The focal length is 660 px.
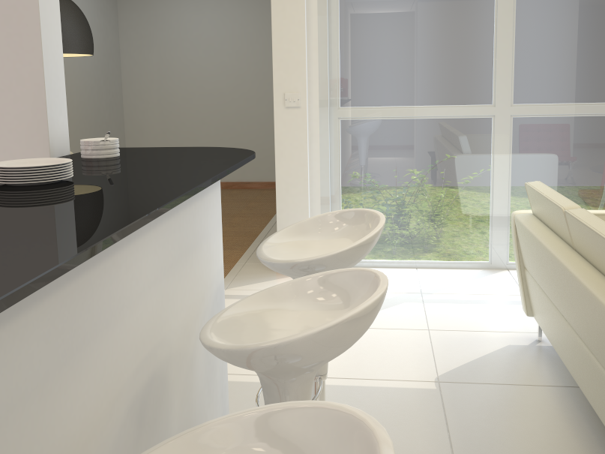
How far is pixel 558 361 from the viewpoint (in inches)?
140

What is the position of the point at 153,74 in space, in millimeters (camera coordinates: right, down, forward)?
(-2125, -2165, 9299)

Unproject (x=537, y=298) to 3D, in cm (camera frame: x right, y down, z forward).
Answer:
(120, 36, 343)

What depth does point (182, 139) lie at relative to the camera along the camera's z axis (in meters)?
9.45

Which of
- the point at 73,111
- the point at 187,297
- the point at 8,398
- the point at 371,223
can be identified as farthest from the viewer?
the point at 73,111

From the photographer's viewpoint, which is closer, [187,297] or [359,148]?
[187,297]

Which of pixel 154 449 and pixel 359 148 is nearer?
pixel 154 449

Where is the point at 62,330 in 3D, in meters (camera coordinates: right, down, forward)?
(-0.43, 0.19, 1.20)

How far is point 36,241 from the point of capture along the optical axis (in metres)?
1.10

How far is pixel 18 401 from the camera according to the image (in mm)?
1059

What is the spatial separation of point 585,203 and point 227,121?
5.49 metres

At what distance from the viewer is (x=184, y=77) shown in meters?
9.26

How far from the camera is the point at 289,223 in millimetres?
5202

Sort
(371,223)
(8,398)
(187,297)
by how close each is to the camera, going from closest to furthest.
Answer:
(8,398) < (187,297) < (371,223)

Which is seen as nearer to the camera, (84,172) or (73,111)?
(84,172)

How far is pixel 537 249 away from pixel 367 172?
2.22 metres

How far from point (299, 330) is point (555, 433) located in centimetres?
176

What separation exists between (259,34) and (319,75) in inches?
170

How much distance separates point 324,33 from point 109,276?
392 cm

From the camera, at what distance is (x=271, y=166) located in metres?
9.39

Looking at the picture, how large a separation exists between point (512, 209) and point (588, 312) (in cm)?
281

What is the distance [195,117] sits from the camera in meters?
9.37

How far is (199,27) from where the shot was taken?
908cm
